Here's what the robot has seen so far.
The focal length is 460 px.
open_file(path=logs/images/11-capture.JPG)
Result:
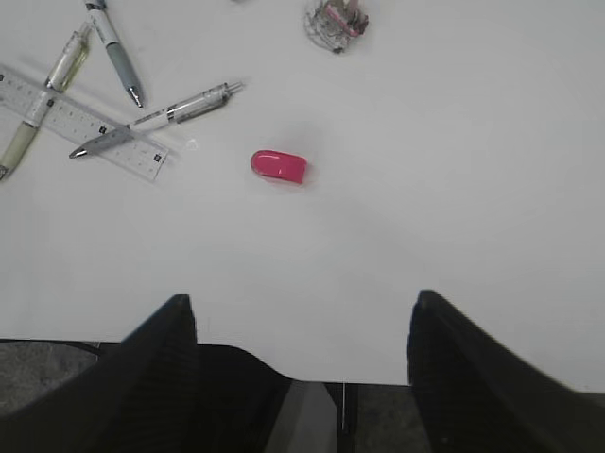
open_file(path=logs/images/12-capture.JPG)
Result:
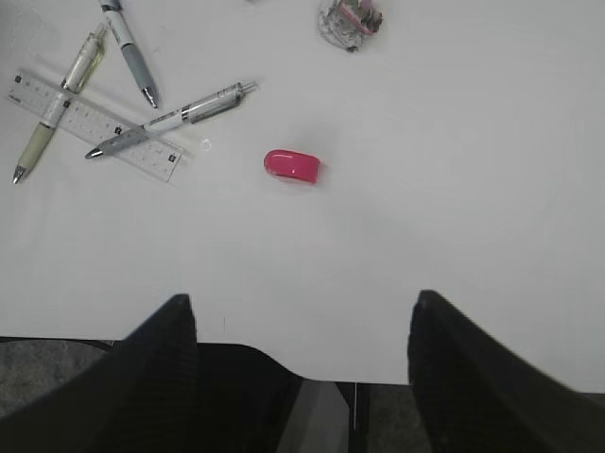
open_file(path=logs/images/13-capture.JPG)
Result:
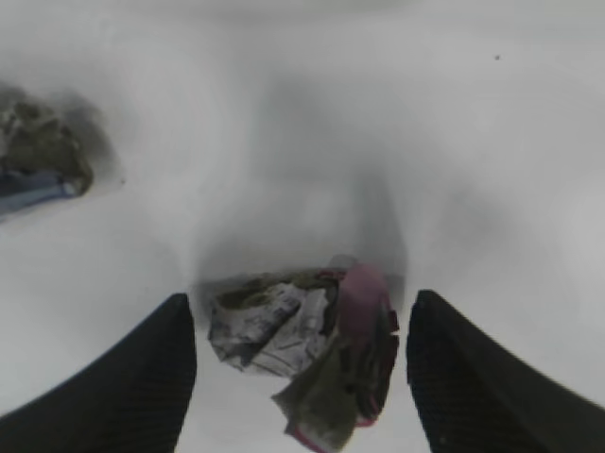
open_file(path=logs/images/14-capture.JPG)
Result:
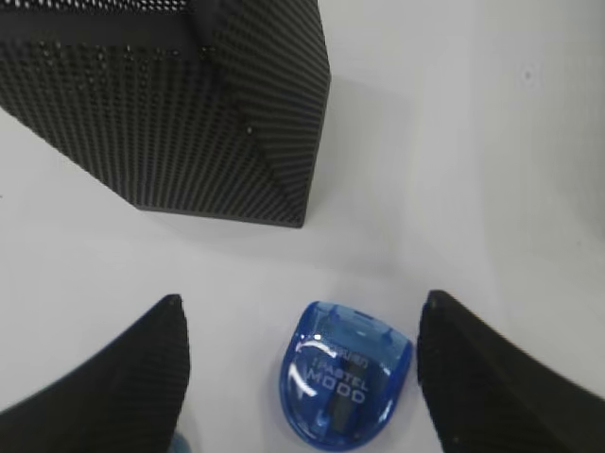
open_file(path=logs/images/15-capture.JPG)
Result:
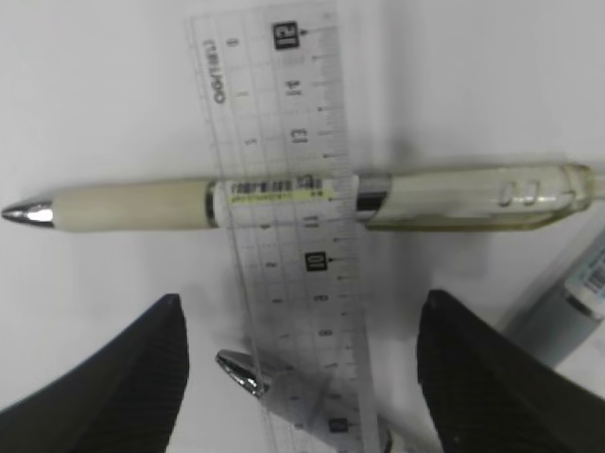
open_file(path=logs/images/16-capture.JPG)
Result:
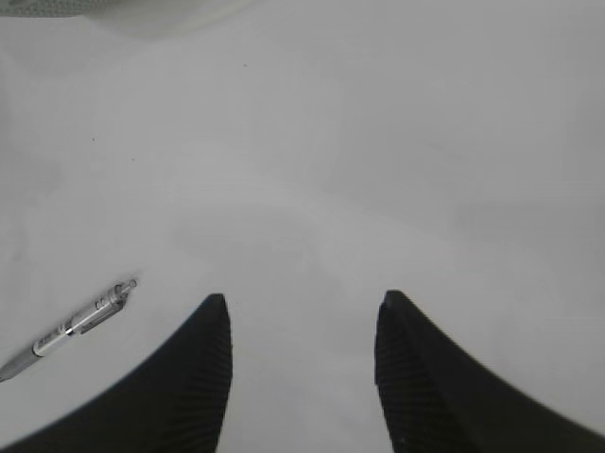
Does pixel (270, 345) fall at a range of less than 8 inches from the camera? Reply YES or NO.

NO

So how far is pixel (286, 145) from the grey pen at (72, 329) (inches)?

Close to 7.9 inches.

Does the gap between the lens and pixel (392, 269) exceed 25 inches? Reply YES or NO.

NO

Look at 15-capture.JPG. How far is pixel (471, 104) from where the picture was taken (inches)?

Roughly 4.0 inches from the viewpoint.

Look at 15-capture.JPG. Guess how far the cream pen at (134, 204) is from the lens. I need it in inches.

Somewhere near 4.3 inches.

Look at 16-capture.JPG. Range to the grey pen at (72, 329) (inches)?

12.9 inches or so.

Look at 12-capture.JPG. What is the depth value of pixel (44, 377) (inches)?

About 50.9 inches.

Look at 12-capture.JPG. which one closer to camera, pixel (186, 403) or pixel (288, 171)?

Pixel (186, 403) is the nearer one.

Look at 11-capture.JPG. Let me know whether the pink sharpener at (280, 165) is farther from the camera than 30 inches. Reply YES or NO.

NO

